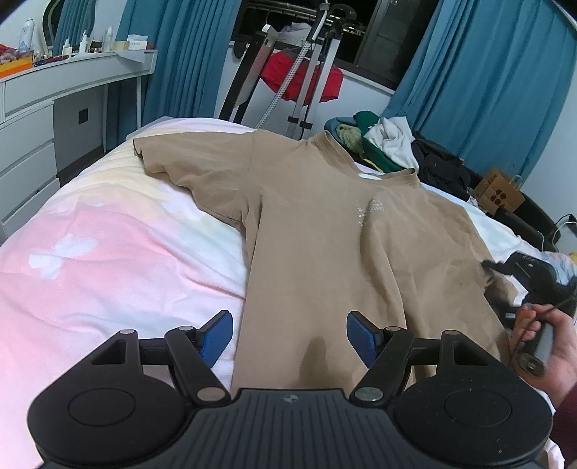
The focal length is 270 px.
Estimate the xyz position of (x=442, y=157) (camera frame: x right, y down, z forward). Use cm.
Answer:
(78.2, -49.3, 118.6)

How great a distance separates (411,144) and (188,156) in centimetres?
121.9

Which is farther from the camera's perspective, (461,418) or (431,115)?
(431,115)

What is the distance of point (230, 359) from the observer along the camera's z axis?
0.559ft

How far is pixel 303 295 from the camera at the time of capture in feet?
0.75

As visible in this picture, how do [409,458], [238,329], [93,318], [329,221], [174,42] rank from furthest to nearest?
[174,42]
[329,221]
[238,329]
[93,318]
[409,458]

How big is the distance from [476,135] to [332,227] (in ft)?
6.01

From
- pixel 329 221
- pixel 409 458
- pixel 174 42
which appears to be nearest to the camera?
pixel 409 458

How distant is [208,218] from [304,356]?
0.17 metres

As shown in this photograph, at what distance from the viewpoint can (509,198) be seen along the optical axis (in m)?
1.36

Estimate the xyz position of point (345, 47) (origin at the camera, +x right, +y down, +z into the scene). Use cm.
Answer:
(39.7, -153.0, 155.1)

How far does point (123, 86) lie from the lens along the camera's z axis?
4.400ft

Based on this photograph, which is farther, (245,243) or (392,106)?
(392,106)

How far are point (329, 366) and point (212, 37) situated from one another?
6.380 ft

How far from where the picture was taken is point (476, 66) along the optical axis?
1.14 m

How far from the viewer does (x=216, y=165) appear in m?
0.34

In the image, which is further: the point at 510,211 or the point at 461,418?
the point at 510,211

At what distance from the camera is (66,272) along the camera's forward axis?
0.517 feet

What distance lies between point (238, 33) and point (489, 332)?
6.953 ft

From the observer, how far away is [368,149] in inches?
48.86

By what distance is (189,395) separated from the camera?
2.38 inches

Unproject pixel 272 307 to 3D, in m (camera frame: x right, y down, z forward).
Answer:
(-0.016, 0.044, 0.210)

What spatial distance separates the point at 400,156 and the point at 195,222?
1.17 metres
